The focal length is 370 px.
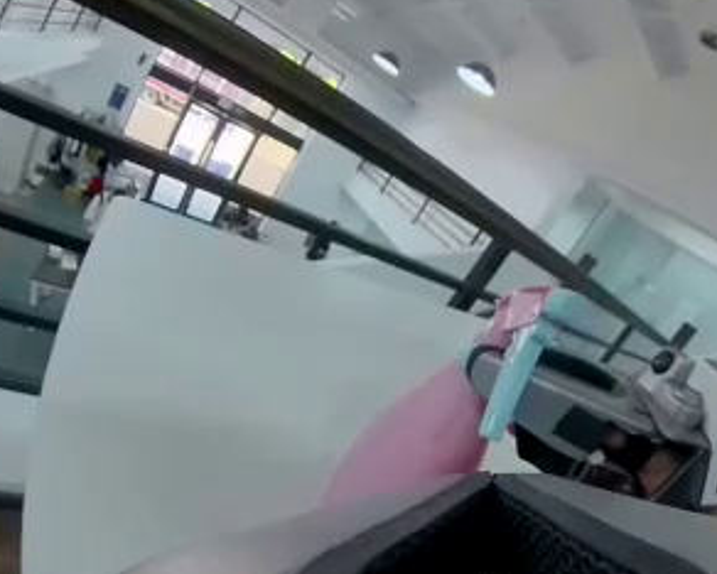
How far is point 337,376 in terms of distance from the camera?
0.451 m

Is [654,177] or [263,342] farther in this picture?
[654,177]

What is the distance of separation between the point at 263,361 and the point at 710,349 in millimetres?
6110

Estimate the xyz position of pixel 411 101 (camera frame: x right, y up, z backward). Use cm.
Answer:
(97.2, 403.5, -760.7)

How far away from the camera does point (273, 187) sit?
8.303 meters

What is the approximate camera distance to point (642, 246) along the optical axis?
4.826m

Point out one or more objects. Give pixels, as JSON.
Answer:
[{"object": "bottle", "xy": [423, 423]}]

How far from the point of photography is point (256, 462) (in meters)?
0.281

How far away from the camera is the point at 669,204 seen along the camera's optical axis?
10.499 feet

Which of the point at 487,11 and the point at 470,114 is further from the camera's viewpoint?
the point at 470,114

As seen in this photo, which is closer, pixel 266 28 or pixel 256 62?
pixel 256 62

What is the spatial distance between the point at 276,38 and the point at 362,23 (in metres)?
1.849

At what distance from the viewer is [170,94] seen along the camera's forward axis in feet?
23.334

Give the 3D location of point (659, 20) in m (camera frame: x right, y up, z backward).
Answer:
(3.014, 3.046, -2.640)

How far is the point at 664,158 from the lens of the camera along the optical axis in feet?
10.869

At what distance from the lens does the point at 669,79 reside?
3.286 m

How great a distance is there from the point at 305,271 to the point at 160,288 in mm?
303

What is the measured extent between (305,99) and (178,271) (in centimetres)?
36.5
